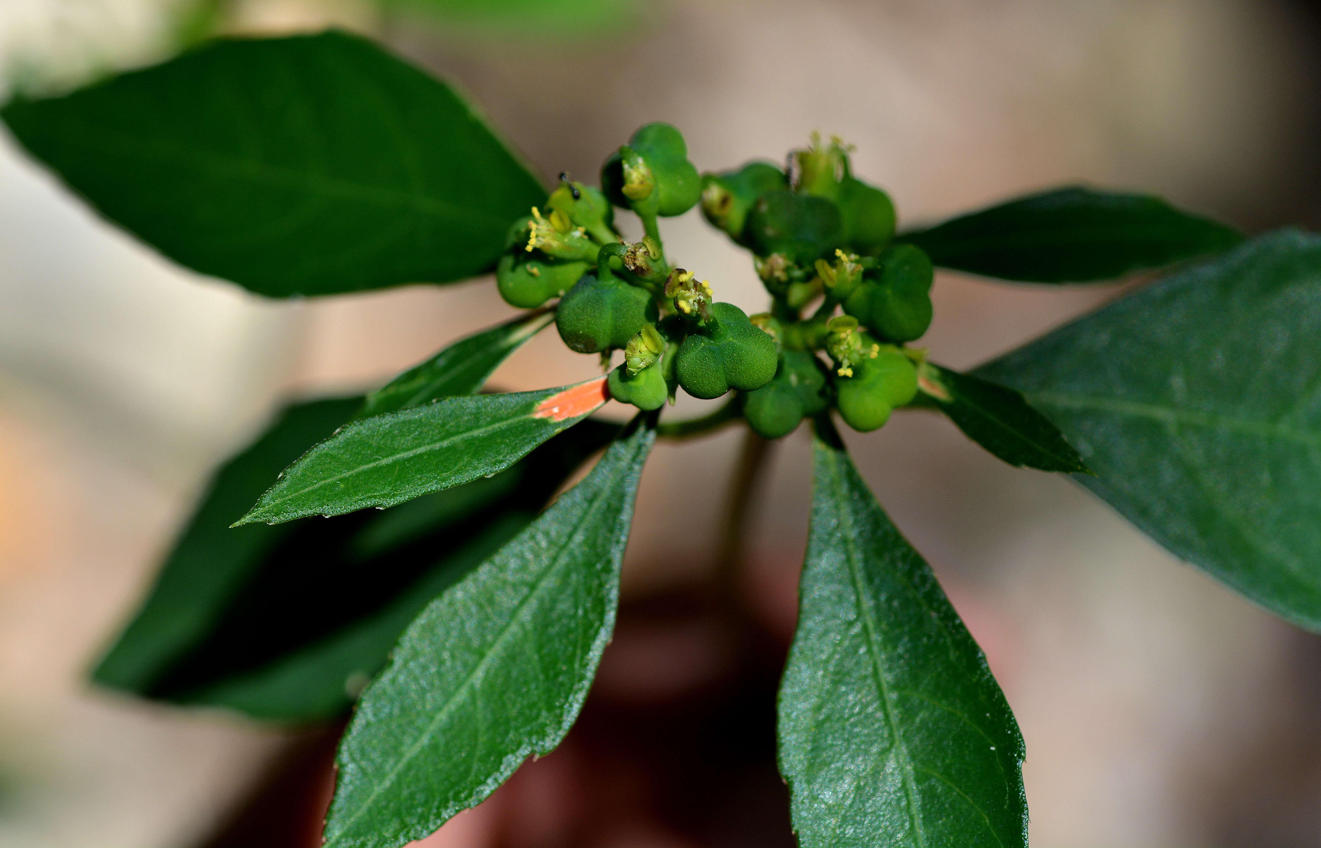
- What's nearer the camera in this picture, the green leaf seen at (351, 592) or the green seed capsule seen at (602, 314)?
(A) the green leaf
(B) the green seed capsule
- B
